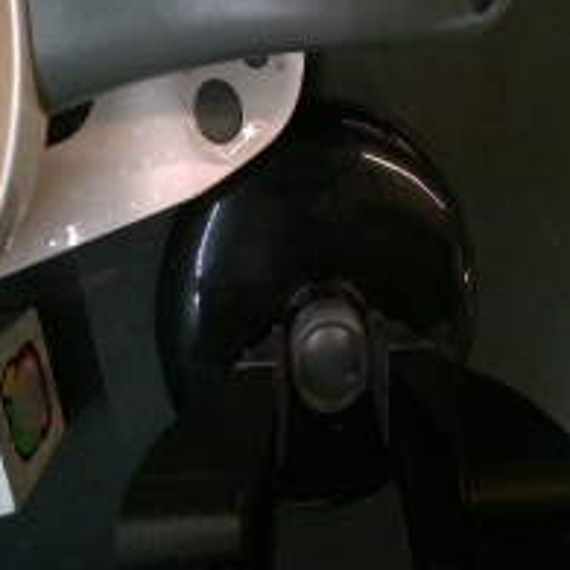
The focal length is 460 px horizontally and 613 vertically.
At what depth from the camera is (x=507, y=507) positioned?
0.226ft

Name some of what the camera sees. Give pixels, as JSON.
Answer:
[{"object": "pot lid", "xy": [320, 261]}]

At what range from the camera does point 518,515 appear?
6.9cm

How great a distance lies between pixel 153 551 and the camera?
2.80 inches

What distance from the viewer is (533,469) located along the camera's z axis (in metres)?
0.07

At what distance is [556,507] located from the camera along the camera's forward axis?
69 mm
